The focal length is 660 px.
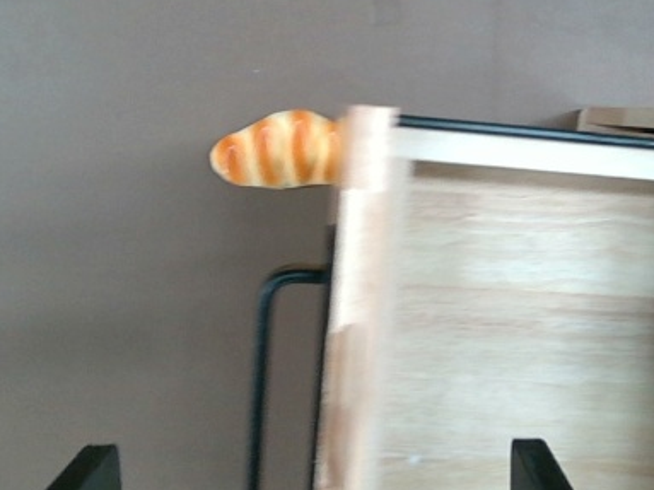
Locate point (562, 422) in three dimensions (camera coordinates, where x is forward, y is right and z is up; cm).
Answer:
(37.6, 13.5, -10.1)

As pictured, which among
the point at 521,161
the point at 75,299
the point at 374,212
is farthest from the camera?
the point at 75,299

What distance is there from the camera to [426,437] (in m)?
0.38

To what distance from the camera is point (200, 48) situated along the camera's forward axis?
539 mm

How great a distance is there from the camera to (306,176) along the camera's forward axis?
0.54 metres

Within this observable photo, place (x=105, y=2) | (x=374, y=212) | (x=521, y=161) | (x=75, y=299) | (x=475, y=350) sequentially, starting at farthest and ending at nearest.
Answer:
1. (x=75, y=299)
2. (x=105, y=2)
3. (x=475, y=350)
4. (x=521, y=161)
5. (x=374, y=212)

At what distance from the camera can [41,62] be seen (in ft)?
1.76

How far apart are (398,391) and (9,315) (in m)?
0.37

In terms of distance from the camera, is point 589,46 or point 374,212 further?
point 589,46

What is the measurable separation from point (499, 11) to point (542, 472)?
488mm

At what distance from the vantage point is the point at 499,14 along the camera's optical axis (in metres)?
0.54

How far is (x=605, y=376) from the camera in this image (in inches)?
14.59

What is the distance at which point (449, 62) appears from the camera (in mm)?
550

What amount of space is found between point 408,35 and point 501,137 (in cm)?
28.9

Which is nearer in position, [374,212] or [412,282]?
[374,212]

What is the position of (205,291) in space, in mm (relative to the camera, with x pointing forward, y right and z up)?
(580, -103, -39)

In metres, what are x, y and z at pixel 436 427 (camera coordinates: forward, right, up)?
(0.375, 0.062, -0.102)

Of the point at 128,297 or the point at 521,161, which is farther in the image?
the point at 128,297

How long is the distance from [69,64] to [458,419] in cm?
40.8

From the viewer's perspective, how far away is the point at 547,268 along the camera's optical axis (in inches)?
14.04

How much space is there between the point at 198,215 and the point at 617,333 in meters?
0.35

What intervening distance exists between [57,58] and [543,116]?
0.41 metres

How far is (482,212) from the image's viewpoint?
0.35 meters
